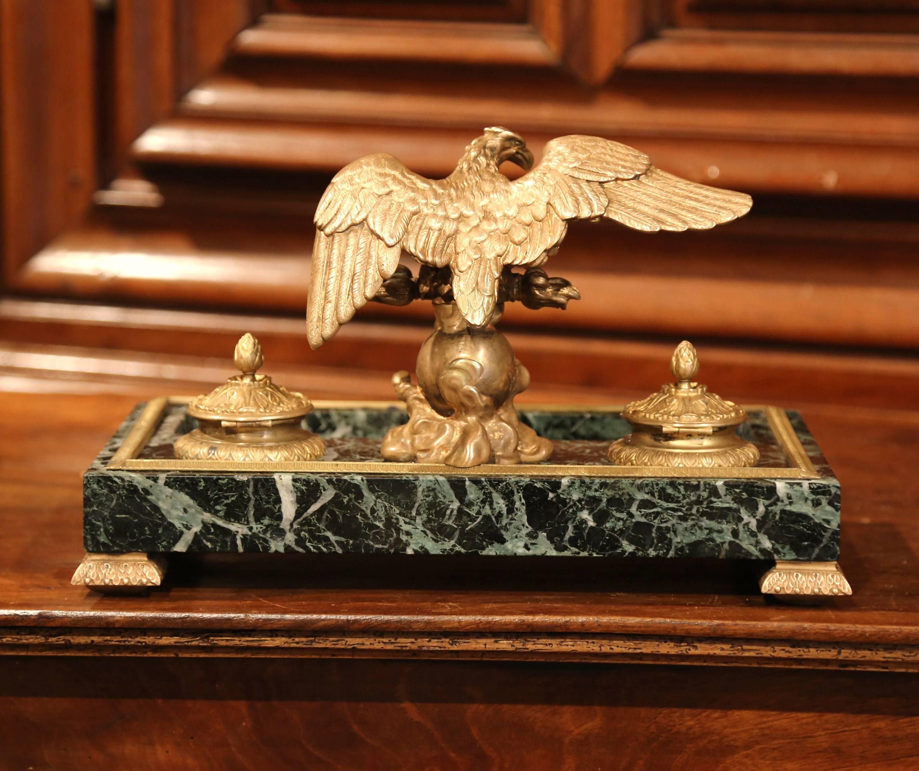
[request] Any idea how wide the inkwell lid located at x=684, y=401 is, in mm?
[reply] 57
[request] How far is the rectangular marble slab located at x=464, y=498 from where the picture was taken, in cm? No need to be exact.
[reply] 88
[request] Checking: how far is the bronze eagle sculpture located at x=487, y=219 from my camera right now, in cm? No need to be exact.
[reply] 89
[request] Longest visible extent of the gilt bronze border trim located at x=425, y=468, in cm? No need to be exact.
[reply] 32
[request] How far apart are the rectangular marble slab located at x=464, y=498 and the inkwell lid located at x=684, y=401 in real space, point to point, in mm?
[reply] 119
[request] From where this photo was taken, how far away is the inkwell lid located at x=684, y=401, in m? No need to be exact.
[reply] 0.91
